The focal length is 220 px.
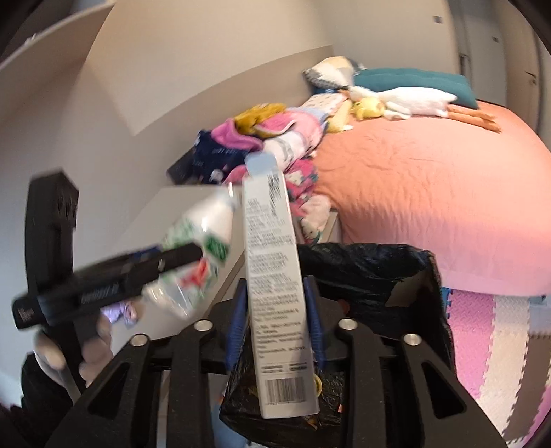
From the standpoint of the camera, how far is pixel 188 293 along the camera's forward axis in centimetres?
16.4

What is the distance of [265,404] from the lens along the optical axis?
76mm

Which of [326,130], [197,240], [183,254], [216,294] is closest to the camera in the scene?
[183,254]

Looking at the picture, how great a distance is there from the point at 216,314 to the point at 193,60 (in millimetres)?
978

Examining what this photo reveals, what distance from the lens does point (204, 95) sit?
0.760 m

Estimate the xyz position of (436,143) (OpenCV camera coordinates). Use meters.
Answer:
(0.789, -0.405, 0.801)

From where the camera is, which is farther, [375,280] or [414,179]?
[414,179]

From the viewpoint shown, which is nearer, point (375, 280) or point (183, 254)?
point (183, 254)

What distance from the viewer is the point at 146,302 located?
34.2cm

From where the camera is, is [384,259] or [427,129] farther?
[427,129]

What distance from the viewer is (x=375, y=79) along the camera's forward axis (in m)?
1.281

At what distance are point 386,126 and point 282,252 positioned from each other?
1.237 m

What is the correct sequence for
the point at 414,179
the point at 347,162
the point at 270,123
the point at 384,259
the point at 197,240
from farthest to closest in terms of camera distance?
the point at 347,162
the point at 270,123
the point at 414,179
the point at 384,259
the point at 197,240

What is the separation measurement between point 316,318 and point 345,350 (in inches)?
0.79

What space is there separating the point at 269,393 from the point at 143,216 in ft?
2.200

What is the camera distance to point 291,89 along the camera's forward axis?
1.299 meters

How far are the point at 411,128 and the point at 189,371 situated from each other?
131.0 centimetres

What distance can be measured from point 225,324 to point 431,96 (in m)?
1.538

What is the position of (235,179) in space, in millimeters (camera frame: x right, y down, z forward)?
(-112, -126, 593)

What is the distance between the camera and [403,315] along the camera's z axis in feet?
1.388

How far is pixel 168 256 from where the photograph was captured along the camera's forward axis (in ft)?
0.468

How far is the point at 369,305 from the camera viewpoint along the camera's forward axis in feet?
1.566

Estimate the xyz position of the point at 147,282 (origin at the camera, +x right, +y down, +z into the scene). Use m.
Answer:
(-0.081, 0.036, 0.116)
